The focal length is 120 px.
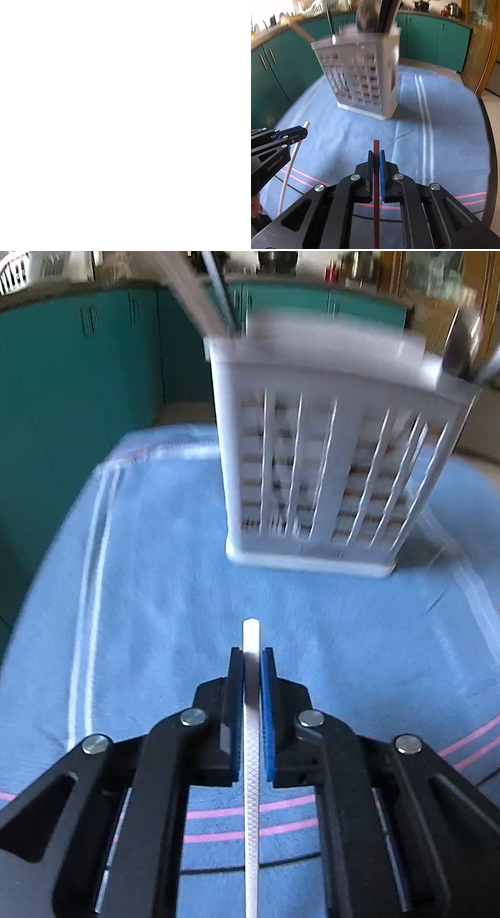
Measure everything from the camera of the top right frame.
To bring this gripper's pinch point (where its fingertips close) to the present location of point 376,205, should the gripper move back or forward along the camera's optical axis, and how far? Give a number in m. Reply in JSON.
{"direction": "back", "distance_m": 0.032}

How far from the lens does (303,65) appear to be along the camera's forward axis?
0.593 m

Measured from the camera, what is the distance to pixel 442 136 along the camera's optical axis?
0.200 meters

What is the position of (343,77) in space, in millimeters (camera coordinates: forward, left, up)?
(193, 56, 84)

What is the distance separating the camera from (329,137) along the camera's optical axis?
22.5 cm

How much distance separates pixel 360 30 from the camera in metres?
0.109

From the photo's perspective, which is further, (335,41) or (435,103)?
(435,103)

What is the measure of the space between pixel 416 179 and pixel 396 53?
19.4cm

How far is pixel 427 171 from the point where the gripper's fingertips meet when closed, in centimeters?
9.6

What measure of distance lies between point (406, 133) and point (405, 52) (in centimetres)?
167.8

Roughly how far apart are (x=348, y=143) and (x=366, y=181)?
0.142 meters

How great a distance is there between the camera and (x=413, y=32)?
115.9 centimetres

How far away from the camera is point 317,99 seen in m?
0.307

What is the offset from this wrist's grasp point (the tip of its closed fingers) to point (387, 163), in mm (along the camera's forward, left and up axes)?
(-30, -7, 2)

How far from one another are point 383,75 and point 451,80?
27.4 cm

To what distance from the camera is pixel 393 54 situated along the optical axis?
0.147 meters

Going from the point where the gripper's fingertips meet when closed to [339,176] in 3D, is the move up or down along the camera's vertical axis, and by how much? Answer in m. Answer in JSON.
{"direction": "down", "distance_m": 0.049}

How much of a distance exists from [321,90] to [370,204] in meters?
0.331

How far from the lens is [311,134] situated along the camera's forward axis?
23.2 centimetres

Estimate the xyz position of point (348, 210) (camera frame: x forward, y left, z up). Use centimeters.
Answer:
(5.0, 1.5, -4.6)

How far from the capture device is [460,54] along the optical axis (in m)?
1.085

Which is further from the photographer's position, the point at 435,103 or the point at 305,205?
the point at 435,103

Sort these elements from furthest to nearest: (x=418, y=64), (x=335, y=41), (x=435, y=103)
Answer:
(x=418, y=64)
(x=435, y=103)
(x=335, y=41)

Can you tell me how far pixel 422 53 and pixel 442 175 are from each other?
171.6cm

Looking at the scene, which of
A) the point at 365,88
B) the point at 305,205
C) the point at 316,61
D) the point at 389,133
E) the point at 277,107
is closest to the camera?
the point at 305,205

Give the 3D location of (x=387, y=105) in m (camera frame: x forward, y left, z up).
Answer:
(0.211, -0.021, 0.033)

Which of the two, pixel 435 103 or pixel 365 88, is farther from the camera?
pixel 435 103
